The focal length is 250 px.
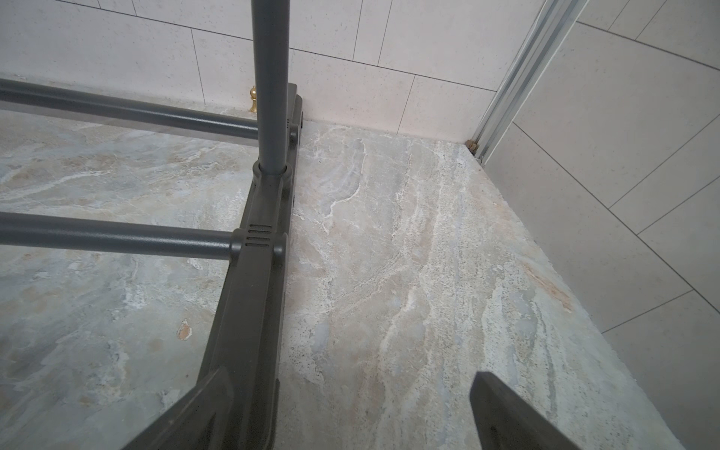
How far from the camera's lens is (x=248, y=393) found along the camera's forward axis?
4.31 inches

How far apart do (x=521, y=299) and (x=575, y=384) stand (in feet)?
0.223

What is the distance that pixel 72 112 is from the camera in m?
0.259

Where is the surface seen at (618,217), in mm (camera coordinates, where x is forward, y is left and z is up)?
(239, -256, 19)

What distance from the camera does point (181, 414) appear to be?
0.072m

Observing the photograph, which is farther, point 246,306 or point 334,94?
point 334,94

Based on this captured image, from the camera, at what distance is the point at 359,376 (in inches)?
6.46

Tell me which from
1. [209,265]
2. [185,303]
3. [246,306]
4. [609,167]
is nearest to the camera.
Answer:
[246,306]

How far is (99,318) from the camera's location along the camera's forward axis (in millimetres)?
156

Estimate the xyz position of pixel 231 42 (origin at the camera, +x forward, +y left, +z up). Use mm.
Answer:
(325, 151, 236)

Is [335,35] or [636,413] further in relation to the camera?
[335,35]

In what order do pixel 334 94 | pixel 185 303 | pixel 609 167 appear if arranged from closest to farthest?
pixel 185 303, pixel 609 167, pixel 334 94

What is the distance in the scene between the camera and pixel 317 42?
33.9 cm

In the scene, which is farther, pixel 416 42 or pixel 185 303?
pixel 416 42

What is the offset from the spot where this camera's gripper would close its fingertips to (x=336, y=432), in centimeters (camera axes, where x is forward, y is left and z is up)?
(4.7, 0.7, -5.1)

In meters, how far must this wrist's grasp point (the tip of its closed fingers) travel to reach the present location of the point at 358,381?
0.076

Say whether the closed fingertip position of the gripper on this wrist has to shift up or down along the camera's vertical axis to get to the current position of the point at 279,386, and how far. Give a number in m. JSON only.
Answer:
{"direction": "down", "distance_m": 0.031}

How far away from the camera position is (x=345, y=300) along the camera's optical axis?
0.647ft

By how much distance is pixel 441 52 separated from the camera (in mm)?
368

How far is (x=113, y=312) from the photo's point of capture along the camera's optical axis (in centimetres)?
15.9

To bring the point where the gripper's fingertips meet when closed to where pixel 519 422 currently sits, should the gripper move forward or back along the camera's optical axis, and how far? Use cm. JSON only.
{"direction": "back", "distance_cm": 2.8}

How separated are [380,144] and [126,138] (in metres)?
0.308

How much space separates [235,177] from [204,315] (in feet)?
0.471

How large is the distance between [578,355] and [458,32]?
39.0 centimetres

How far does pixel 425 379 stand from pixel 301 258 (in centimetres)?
12.6

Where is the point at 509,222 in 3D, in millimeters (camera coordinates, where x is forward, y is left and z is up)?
(321, -204, 19)

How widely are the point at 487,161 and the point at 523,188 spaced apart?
8.2 centimetres
